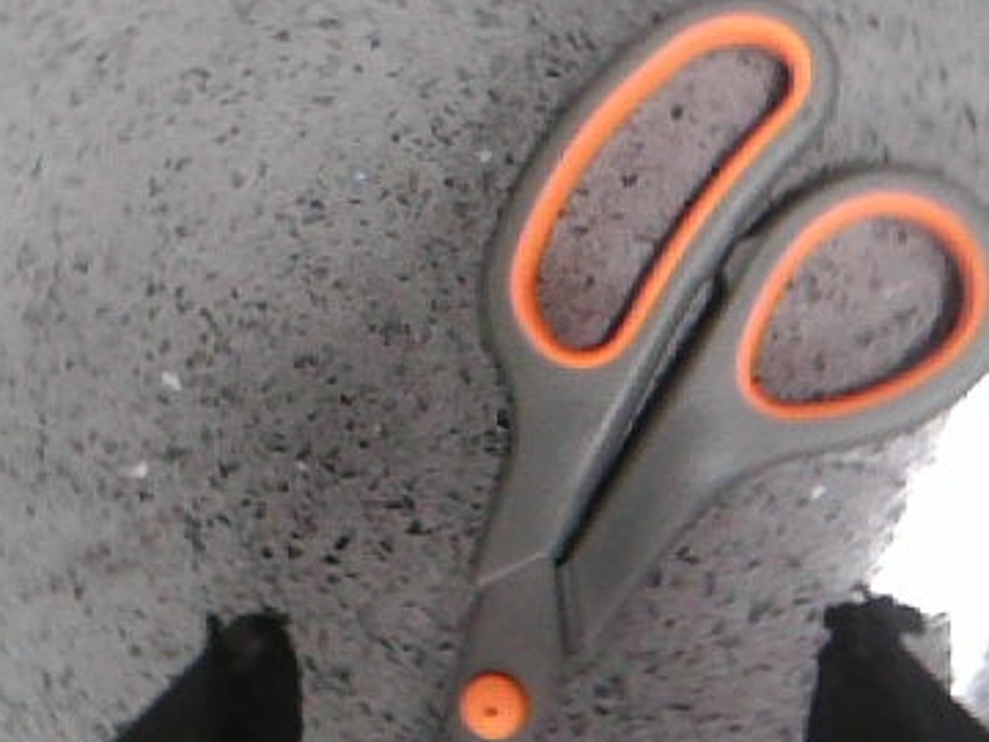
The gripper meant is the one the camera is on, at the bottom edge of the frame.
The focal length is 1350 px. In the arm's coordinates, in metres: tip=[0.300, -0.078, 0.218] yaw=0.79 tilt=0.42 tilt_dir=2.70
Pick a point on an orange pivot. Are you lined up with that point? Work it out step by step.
Orange pivot: at (493, 702)
Going straight down, the gripper lands at: (629, 566)
Error right in the image ≈ -0.021 m
Error up in the image ≈ -0.022 m
Image right, in the arm's axes = (cos(yaw), sin(yaw)) = (cos(0.79), sin(0.79)) = (0.704, 0.710)
Image up, in the arm's axes = (-sin(yaw), cos(yaw)) = (-0.710, 0.704)
Move = error right × image right + error up × image up = -0.021 × (0.704, 0.710) + (-0.022) × (-0.710, 0.704) = (0.001, -0.030) m
New position = tip + move = (0.300, -0.078) + (0.001, -0.030) = (0.301, -0.108) m
Length of the move = √(0.001² + (-0.030)²) = 0.030 m
Lined up (within 0.02 m)? 0.030 ≥ 0.02, so no
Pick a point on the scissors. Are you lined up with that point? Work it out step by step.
Scissors: at (641, 421)
Going straight down, the gripper lands at: (629, 566)
Error right in the image ≈ 0.001 m
Error up in the image ≈ 0.023 m
Image right, in the arm's axes = (cos(yaw), sin(yaw)) = (cos(0.79), sin(0.79)) = (0.704, 0.710)
Image up, in the arm's axes = (-sin(yaw), cos(yaw)) = (-0.710, 0.704)
Move = error right × image right + error up × image up = 0.001 × (0.704, 0.710) + 0.023 × (-0.710, 0.704) = (-0.016, 0.017) m
New position = tip + move = (0.300, -0.078) + (-0.016, 0.017) = (0.284, -0.061) m
Length of the move = √((-0.016)² + 0.017²) = 0.023 m
Lined up (within 0.02 m)? 0.023 ≥ 0.02, so no
